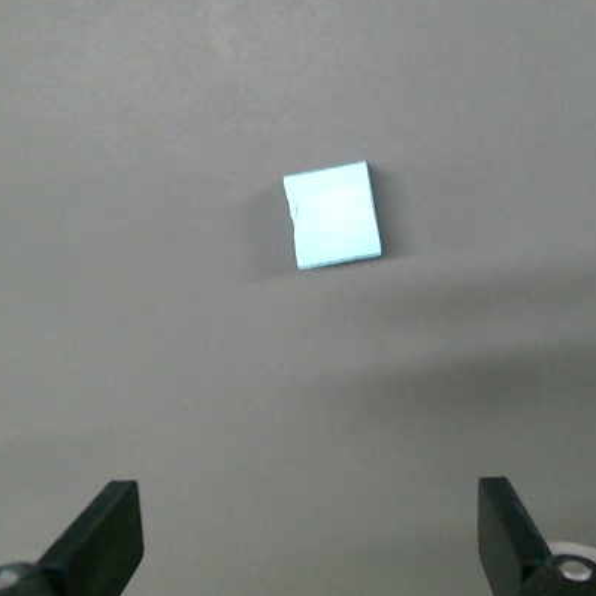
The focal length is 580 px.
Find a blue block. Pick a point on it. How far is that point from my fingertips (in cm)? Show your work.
Where the fingertips would meet: at (311, 516), depth ≈ 16.4 cm
Blue block: at (332, 200), depth ≈ 39.6 cm
Forward = object depth − fingertip depth = 39.6 − 16.4 = 23.2 cm
Right of the fingertips ≈ 0.0 cm
Down from the fingertips ≈ -12.8 cm
Straight-line distance = √(forward² + right² + down²) = √(23.2² + 0.0² + (-12.8)²) = 26.5 cm
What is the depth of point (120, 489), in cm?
14.4
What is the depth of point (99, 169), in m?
0.448
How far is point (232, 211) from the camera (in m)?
0.454
